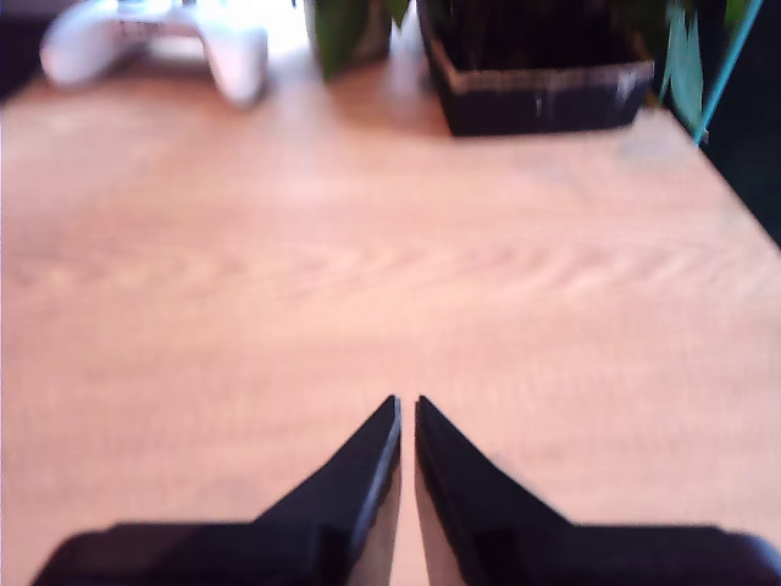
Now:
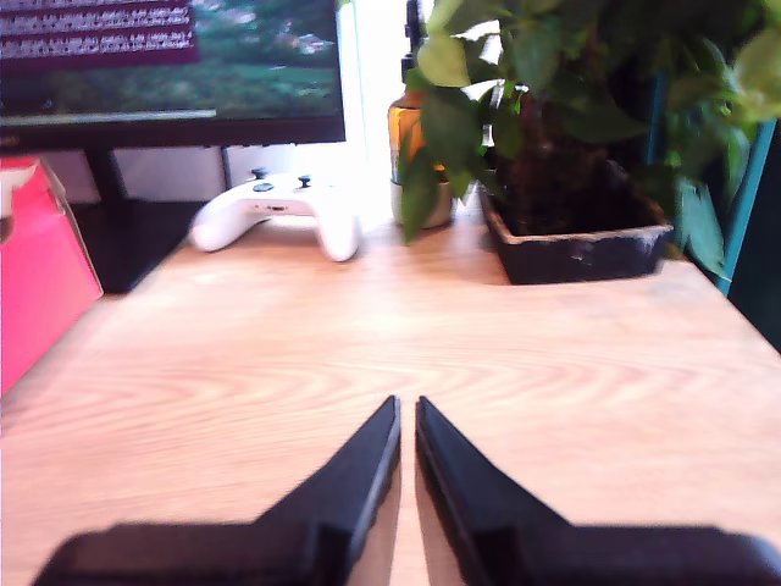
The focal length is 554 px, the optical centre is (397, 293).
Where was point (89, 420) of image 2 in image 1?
out of view
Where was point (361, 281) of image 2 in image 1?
[268, 130]
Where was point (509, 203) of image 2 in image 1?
[455, 27]
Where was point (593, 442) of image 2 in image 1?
[542, 342]
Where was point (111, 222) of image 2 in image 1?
out of view
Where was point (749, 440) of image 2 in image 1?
[725, 337]
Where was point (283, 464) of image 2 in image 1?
[154, 376]
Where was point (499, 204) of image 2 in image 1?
[443, 29]
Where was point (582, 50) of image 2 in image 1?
out of view
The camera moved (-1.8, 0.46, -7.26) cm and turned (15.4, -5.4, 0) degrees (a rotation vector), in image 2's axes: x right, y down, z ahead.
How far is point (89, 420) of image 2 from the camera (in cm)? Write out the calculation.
In image 1: out of view, so can't triangulate
Estimated depth ≈ 32.8 cm
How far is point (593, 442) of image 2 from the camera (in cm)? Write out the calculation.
In image 1: (542, 342)
Lens distortion: small
With the camera's turn undone = (542, 342) rotated by (-15.4, 5.4, 0) degrees = (611, 504)
Shift in y = 504 - 442 = 62 px
Pixels from centre = 504 - 293 = 211 px
Depth = (focal length × move down - pixels from centre × move ahead) / shift = (554 × 0.46 - 211 × (-7.26)) / 62 = (254.84 - (-1531.86)) / 62 = 1786.7 / 62 = 28.8 cm
